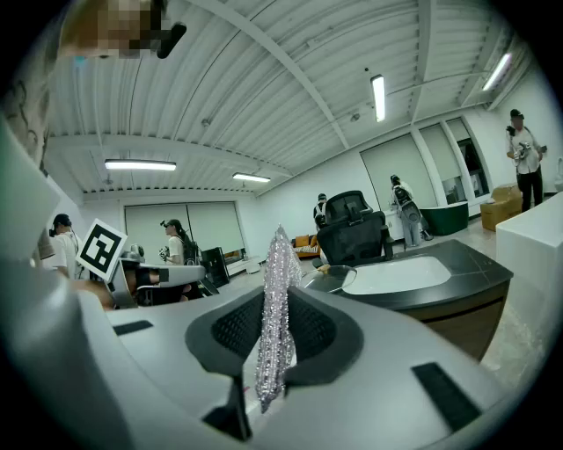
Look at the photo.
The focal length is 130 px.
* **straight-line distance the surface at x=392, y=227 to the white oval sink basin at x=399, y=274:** 287.0 centimeters
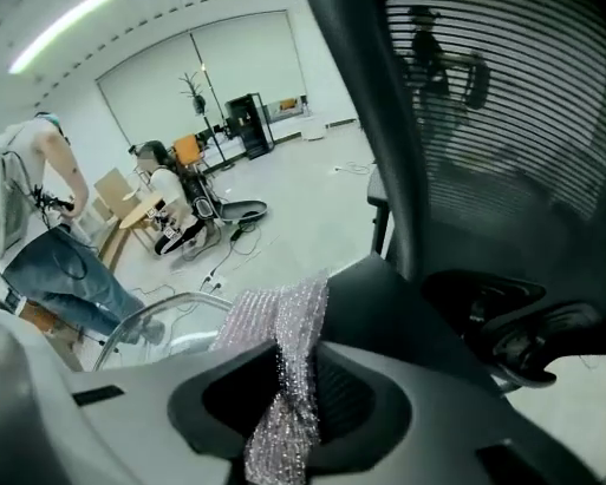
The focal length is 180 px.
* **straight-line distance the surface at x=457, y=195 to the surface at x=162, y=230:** 147.0 centimeters
